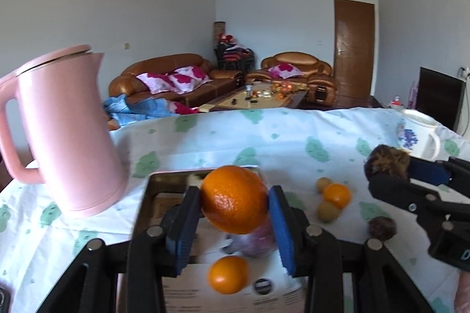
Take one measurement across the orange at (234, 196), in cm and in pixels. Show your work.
True span ≈ 4.2 cm
Edge pixels: (234, 165), (234, 234)
Span in the image = 234 − 165 = 69 px
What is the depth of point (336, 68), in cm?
374.3
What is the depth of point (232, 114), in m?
0.413
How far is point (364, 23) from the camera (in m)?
3.117
